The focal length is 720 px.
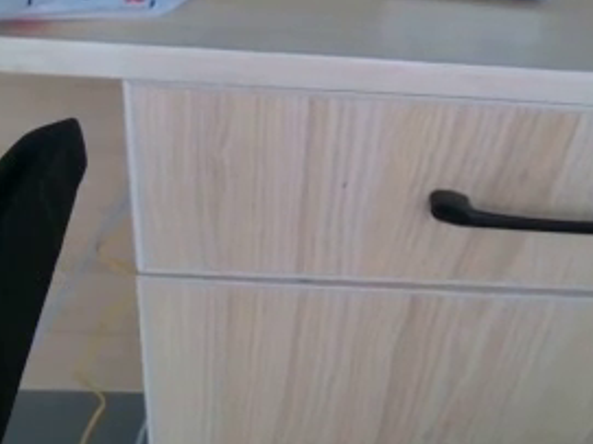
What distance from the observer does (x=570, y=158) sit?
37.5cm

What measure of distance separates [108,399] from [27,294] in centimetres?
118.8

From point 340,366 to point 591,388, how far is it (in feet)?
0.603

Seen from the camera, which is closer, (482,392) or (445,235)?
(445,235)

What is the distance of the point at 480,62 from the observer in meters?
0.338

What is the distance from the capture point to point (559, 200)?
39.3 centimetres

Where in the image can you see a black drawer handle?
[541,219]

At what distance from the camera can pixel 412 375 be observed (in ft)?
1.625

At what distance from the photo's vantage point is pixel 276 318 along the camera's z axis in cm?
45.5

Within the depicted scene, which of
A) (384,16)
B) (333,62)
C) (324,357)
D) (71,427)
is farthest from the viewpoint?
(71,427)

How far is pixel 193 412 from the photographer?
518 millimetres

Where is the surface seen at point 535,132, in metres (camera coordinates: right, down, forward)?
(0.124, -0.046, 0.362)

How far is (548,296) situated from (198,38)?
269mm

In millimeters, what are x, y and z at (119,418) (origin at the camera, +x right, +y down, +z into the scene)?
(-291, 324, 1208)

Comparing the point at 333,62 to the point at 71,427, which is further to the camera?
the point at 71,427

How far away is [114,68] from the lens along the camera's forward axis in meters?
0.329

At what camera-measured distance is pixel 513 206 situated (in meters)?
0.396
